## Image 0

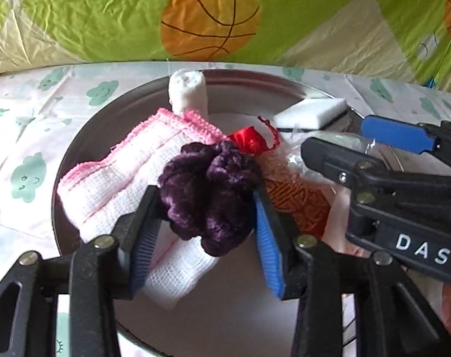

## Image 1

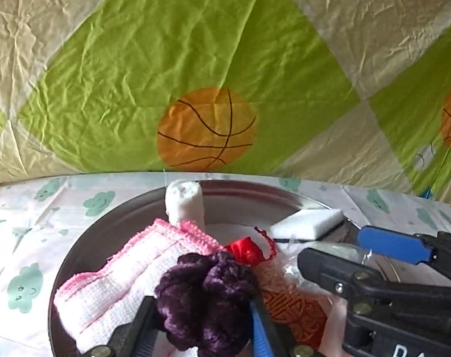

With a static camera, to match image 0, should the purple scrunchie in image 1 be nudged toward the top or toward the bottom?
Toward the top
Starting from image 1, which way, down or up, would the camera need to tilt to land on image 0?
Down
